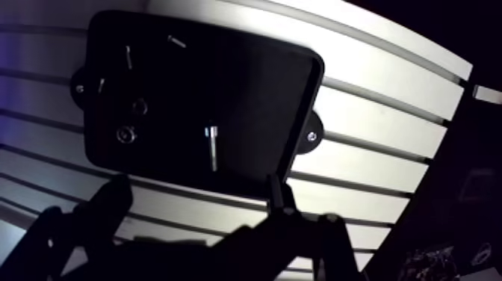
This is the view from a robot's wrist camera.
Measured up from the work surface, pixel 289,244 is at 0.16 m.
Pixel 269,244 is 0.17 m above the work surface.
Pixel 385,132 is 0.00 m above the work surface.
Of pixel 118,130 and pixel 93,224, pixel 118,130 is lower.
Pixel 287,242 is 0.16 m above the work surface.
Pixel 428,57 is 0.00 m above the work surface.
